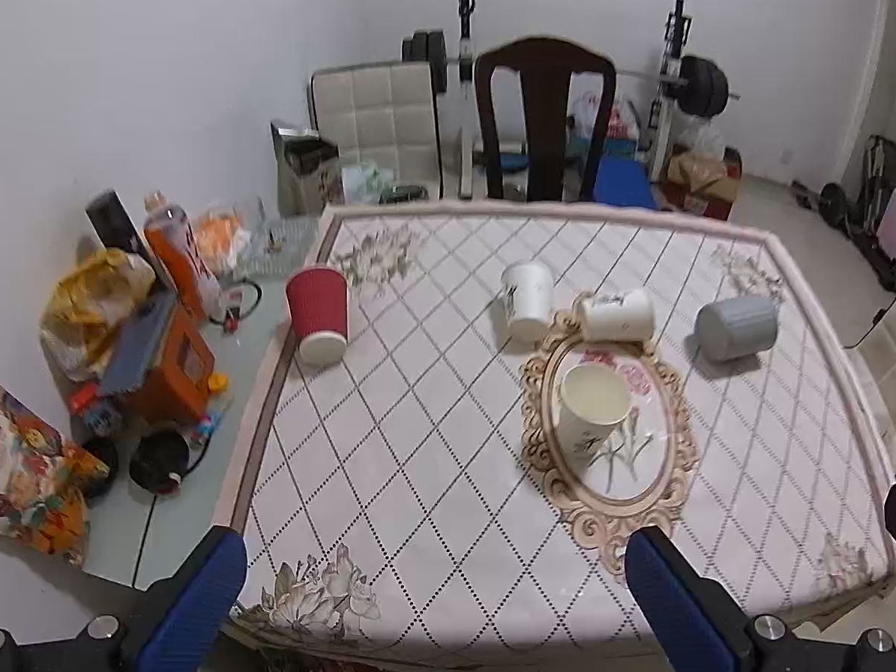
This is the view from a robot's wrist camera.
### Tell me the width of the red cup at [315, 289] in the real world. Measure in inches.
~3.0 inches.

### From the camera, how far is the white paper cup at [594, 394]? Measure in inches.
~17.8 inches.

